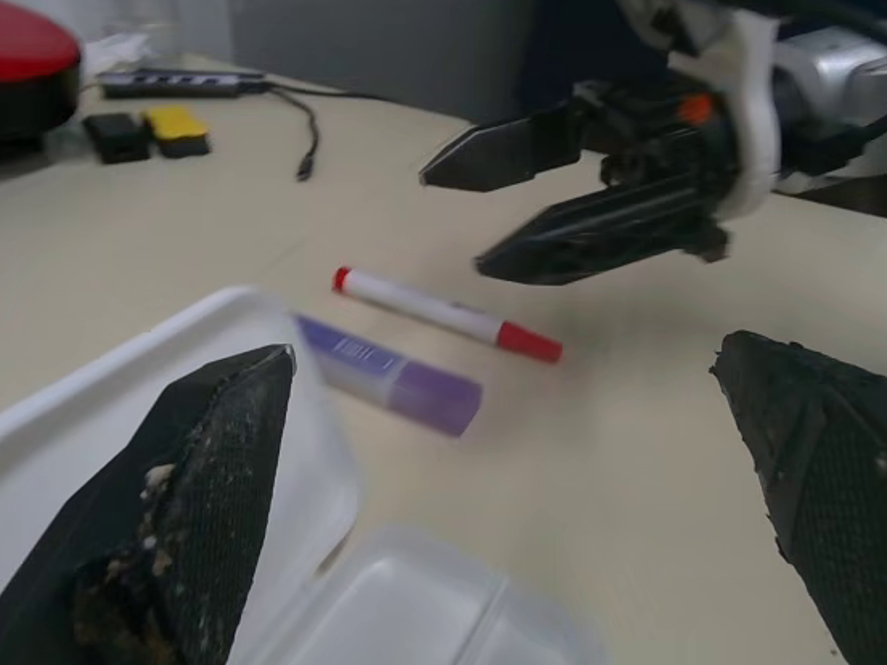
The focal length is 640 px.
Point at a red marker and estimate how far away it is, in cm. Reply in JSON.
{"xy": [445, 314], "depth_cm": 32.3}
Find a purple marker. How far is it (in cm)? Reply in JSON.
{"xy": [389, 375], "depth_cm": 27.1}
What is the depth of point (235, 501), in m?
0.077
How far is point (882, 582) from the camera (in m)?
0.066
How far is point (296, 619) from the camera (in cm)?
18.2
